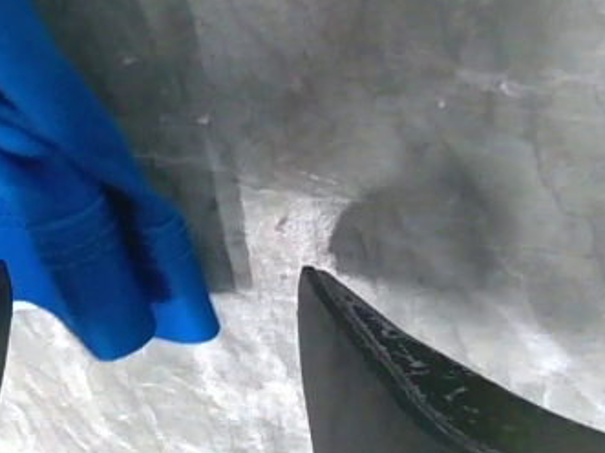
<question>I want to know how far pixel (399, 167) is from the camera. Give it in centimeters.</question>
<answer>14.7 cm</answer>
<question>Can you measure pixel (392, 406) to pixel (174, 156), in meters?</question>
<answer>0.090 m</answer>
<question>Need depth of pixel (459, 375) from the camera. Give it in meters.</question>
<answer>0.097 m</answer>
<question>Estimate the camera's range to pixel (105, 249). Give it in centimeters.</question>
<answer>15.6 cm</answer>
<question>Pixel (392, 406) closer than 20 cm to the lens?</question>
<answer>Yep</answer>
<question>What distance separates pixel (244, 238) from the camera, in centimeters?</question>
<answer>16.4 cm</answer>
